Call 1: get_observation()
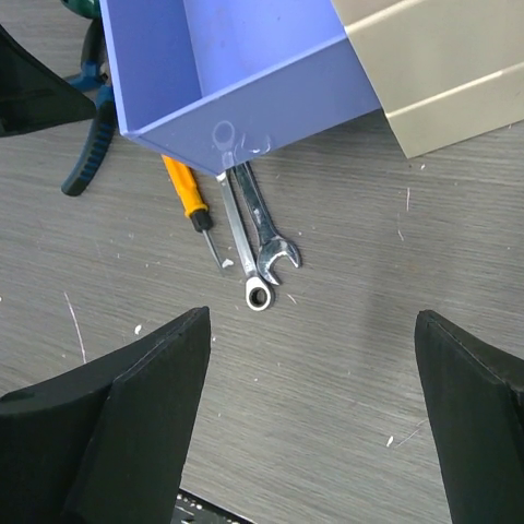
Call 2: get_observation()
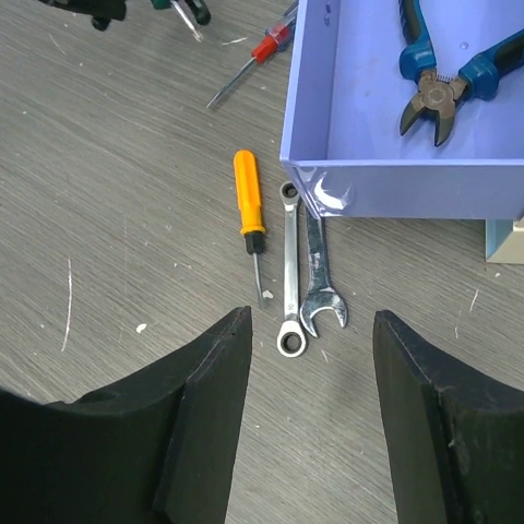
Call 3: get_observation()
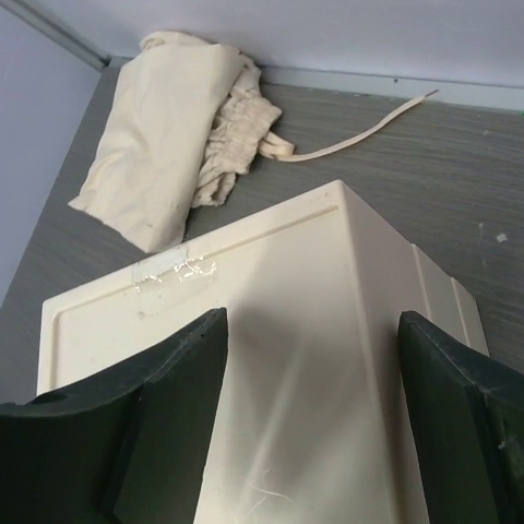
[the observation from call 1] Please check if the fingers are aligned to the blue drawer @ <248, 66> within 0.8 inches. No.
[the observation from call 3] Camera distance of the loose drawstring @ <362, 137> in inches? It's roughly 16.9 inches from the lens.
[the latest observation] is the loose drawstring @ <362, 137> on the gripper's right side Yes.
